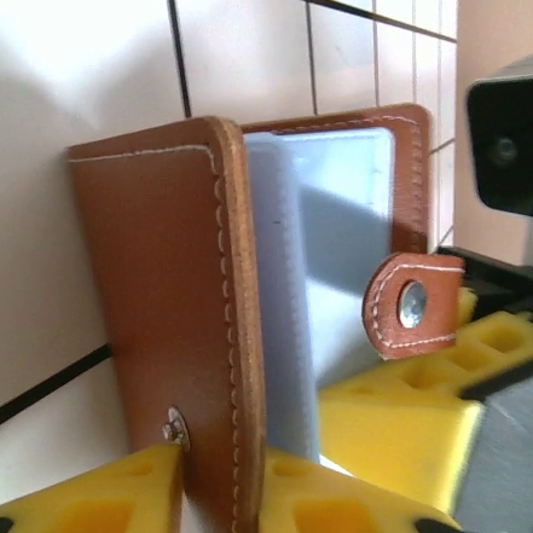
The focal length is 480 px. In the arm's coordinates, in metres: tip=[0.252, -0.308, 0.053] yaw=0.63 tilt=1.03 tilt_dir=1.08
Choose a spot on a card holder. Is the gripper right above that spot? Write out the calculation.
Card holder: at (161, 290)
Going straight down, the gripper lands at: (65, 422)
Gap right in the picture ~ -0.007 m (as if seen from straight overhead; perspective puts the point's pixel right of the landing spot)
Gap up in the picture ~ 0.035 m
Picture right, in the arm's axes = (cos(yaw), sin(yaw)) = (cos(0.63), sin(0.63)) = (0.808, 0.589)
Picture up, in the arm's axes = (-sin(yaw), cos(yaw)) = (-0.589, 0.808)
Move = gap right * picture right + gap up * picture up = -0.007 * (0.808, 0.589) + 0.035 * (-0.589, 0.808) = (-0.026, 0.024) m
New position = tip + move = (0.252, -0.308) + (-0.026, 0.024) = (0.226, -0.284) m
Length of the move = sqrt((-0.026)**2 + 0.024**2) = 0.035 m
Lined up (within 0.02 m)? 0.035 >= 0.02, so no
